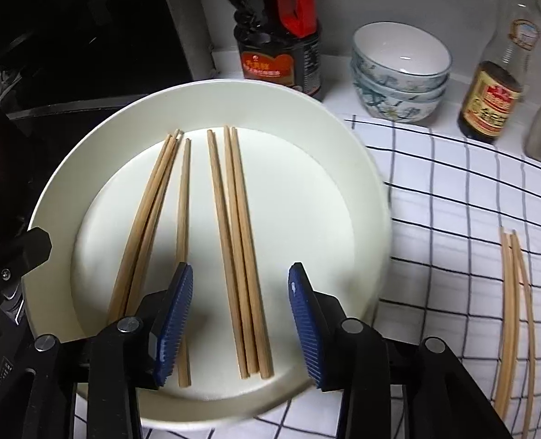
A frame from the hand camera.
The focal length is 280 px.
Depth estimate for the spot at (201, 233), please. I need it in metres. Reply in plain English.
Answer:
The camera's distance to the spot at (201, 233) comes out to 0.235 m.
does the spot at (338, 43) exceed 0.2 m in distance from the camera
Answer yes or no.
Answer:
Yes
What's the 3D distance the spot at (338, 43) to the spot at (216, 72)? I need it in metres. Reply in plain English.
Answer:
From the spot at (338, 43) to the spot at (216, 72) it is 0.195 m.
